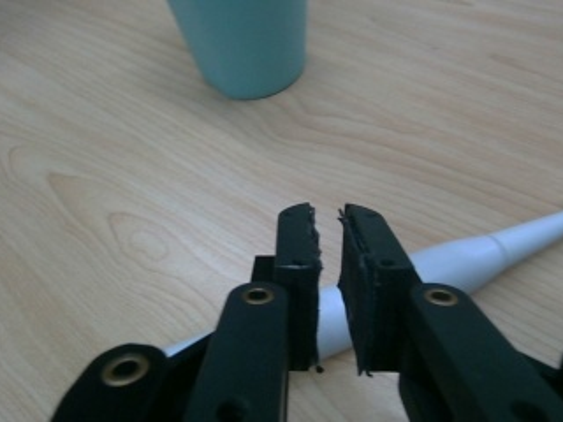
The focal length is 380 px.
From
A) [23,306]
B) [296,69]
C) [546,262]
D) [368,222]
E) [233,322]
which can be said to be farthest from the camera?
[296,69]

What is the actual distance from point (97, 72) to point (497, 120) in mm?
271

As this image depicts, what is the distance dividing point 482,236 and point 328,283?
0.221 feet

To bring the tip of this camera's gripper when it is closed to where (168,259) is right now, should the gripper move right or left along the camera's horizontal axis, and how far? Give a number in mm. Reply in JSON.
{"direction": "left", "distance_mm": 67}

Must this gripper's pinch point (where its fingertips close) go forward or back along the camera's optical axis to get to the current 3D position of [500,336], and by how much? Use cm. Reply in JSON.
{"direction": "back", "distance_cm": 5.4}

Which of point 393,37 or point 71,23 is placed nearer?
point 393,37

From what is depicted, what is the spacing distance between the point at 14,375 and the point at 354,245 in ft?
0.53

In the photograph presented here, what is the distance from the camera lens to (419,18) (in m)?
0.28

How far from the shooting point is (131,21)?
0.32m

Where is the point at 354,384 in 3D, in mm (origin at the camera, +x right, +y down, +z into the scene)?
(28, 66, 143)

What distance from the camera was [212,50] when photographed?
0.22 m

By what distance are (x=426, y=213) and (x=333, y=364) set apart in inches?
3.31

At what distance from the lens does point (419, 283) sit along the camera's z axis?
0.07m

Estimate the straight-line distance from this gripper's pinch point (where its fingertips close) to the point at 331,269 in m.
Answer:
0.06

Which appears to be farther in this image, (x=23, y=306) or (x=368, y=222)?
(x=23, y=306)

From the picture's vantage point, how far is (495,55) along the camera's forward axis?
0.796 ft

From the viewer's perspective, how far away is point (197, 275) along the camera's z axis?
0.18m

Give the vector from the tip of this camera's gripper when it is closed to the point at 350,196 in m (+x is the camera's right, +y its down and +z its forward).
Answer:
(0.023, -0.014, 0.082)

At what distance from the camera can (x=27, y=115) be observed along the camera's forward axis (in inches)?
10.39

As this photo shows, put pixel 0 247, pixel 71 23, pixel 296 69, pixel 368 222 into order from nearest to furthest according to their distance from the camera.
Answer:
1. pixel 368 222
2. pixel 0 247
3. pixel 296 69
4. pixel 71 23

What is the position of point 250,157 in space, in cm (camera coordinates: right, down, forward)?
(-1.7, -3.0, 21.7)

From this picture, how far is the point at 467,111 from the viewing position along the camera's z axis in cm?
21.7

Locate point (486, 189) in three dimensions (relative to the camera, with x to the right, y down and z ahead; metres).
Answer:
(0.102, -0.011, 0.186)

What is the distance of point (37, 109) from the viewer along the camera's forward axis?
0.27 m

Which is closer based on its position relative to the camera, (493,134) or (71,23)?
(493,134)

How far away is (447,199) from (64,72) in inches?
11.08

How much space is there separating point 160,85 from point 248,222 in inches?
5.34
